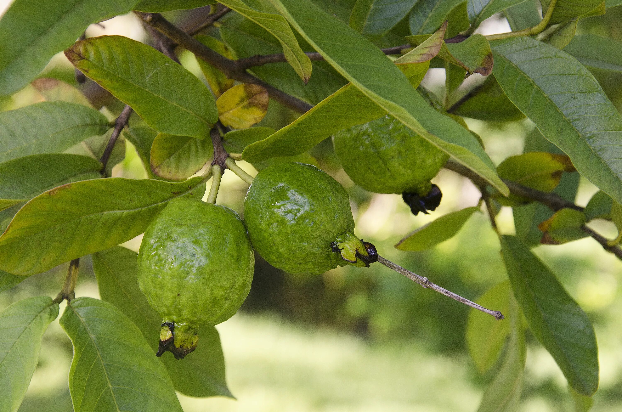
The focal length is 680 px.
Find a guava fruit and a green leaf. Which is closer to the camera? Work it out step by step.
Guava fruit: pixel (193, 269), depth ~ 27.4 cm
Green leaf: pixel (552, 316), depth ~ 39.1 cm
Depths: 27.4 < 39.1
Closer: guava fruit
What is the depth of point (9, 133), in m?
0.345
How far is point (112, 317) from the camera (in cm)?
30.6
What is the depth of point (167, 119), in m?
0.307
